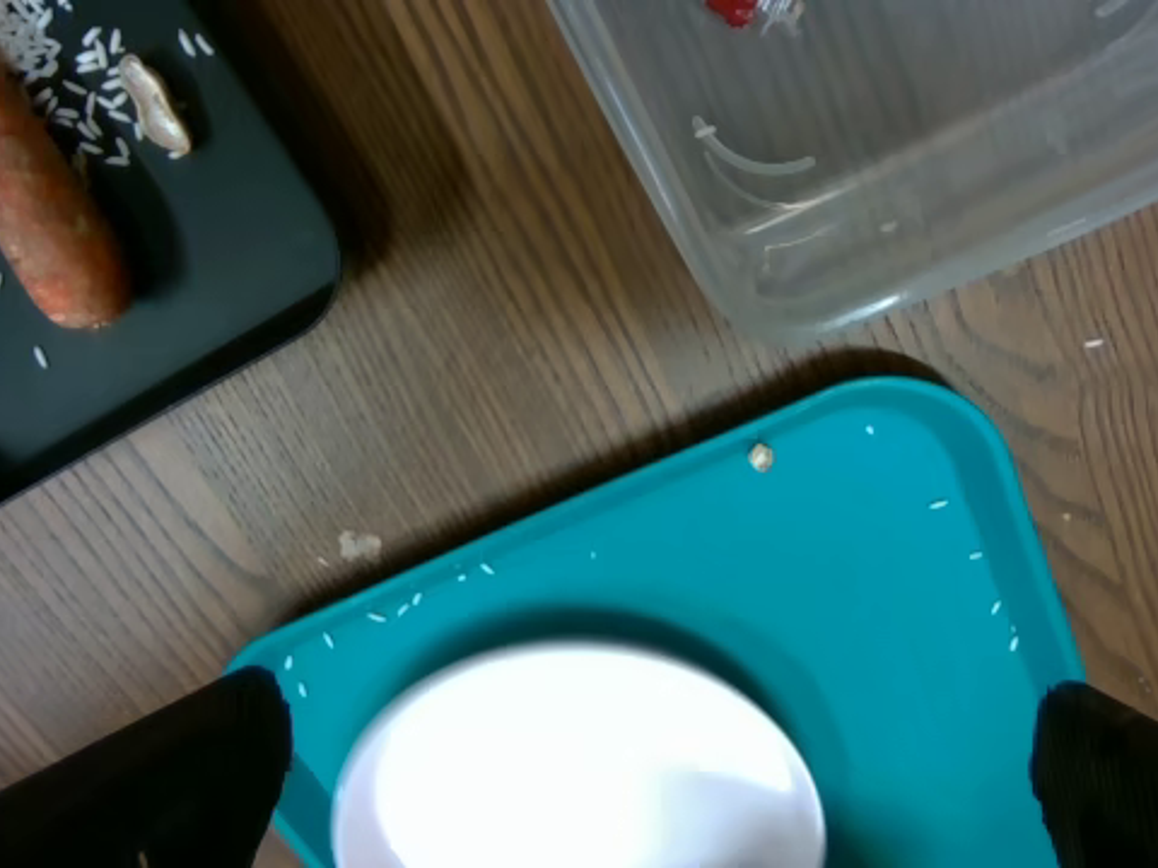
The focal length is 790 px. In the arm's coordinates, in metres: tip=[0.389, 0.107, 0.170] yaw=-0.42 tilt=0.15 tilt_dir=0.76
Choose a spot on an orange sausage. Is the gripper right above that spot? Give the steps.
Orange sausage: pixel (42, 215)
Where the gripper would land: (634, 372)
Error right in the image ≈ -0.165 m
Error up in the image ≈ 0.051 m
Image right, in the arm's axes = (cos(yaw), sin(yaw)) = (cos(-0.42), sin(-0.42)) = (0.913, -0.408)
Image up, in the arm's axes = (-sin(yaw), cos(yaw)) = (0.408, 0.913)
Move = error right · image right + error up · image up = -0.165 · (0.913, -0.408) + 0.051 · (0.408, 0.913) = (-0.130, 0.114) m
Goal = tip + move = (0.389, 0.107) + (-0.130, 0.114) = (0.259, 0.221) m
Length of the move = √((-0.130)² + 0.114²) = 0.173 m
Lined up (within 0.02 m)? 0.173 ≥ 0.02, so no
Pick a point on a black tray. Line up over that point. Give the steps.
Black tray: pixel (218, 218)
Where the gripper would land: (634, 372)
Error right in the image ≈ -0.129 m
Error up in the image ≈ 0.050 m
Image right, in the arm's axes = (cos(yaw), sin(yaw)) = (cos(-0.42), sin(-0.42)) = (0.913, -0.408)
Image up, in the arm's axes = (-sin(yaw), cos(yaw)) = (0.408, 0.913)
Move = error right · image right + error up · image up = -0.129 · (0.913, -0.408) + 0.050 · (0.408, 0.913) = (-0.097, 0.098) m
Goal = tip + move = (0.389, 0.107) + (-0.097, 0.098) = (0.292, 0.205) m
Length of the move = √((-0.097)² + 0.098²) = 0.138 m
Lined up before moving (within 0.02 m)? 0.138 ≥ 0.02, so no
